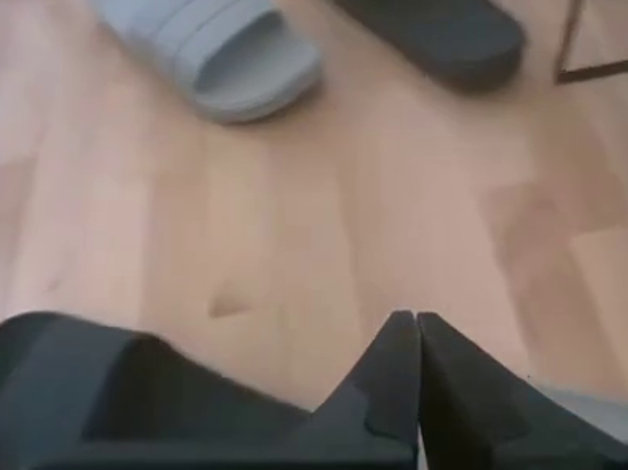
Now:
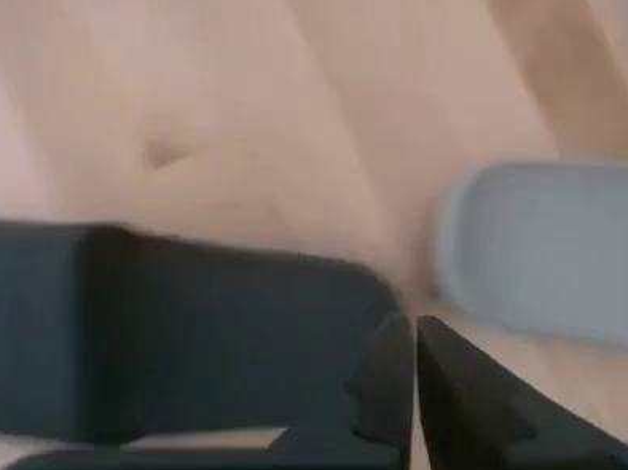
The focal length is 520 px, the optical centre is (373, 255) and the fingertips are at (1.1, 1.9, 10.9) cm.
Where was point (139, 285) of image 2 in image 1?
[155, 387]
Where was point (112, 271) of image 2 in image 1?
[142, 373]
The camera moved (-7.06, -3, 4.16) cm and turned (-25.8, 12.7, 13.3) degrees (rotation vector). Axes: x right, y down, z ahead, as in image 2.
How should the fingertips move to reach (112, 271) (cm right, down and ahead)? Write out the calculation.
In image 1: (142, 373)
Lens distortion: small
Corrected for the turn = (142, 373) rotated by (25.8, -12.7, -13.3) degrees = (4, 207)
Shift in x = 4 - 112 = -108 px
Pixels from centre = 4 - 373 = -369 px
Depth = (focal length · move right - pixels from centre · move ahead) / shift = (520 · (-7.06) - (-369) · 4.16) / (-108) = (-3671.2 - (-1535.04)) / (-108) = -2136.16 / (-108) = 19.8 cm
Right of the camera = (x - centre x) · depth / focal length = (112 - 373) · 19.8 / 520 = -9.9 cm
Down from the camera = (y - centre y) · depth / focal length = (271 - 255) · 19.8 / 520 = 0.6 cm
From the fingertips = (right, down, depth) - fingertips = (-9.9, 0.6, 19.8) - (1.1, 1.9, 10.9) = (-11.0, -1.3, 8.9) cm
Between the fingers? no
